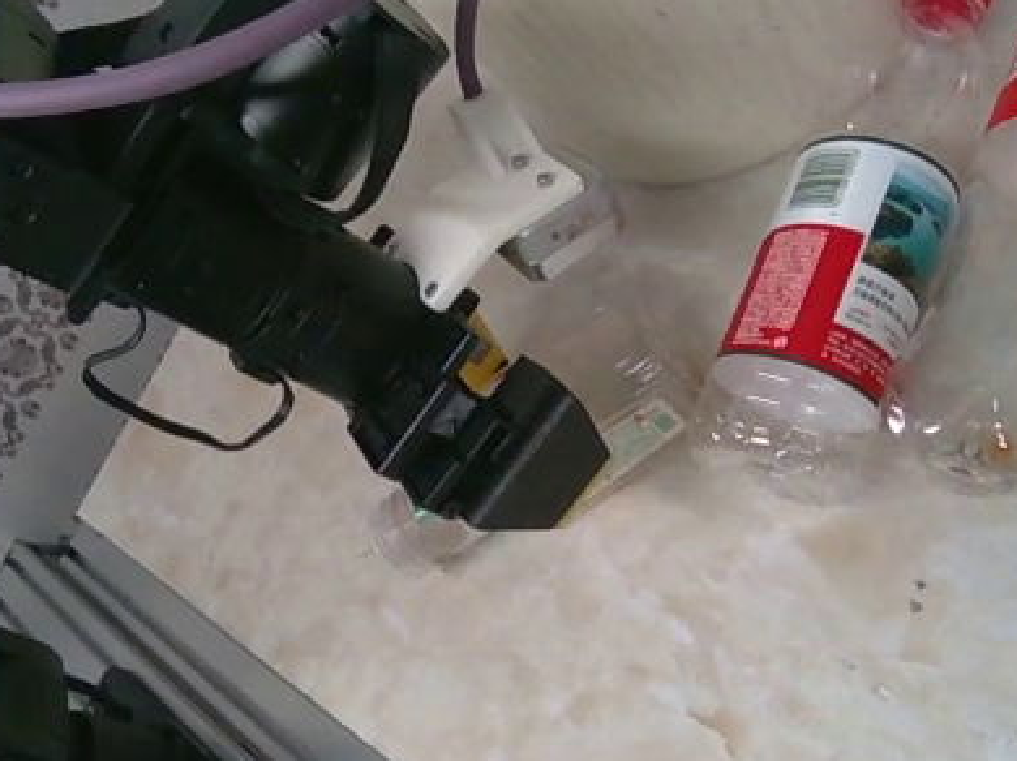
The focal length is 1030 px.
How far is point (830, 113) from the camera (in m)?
0.451
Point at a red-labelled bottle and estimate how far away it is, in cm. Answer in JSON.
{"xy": [838, 285], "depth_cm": 35.4}
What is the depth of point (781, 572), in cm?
38.9
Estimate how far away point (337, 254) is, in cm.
32.2
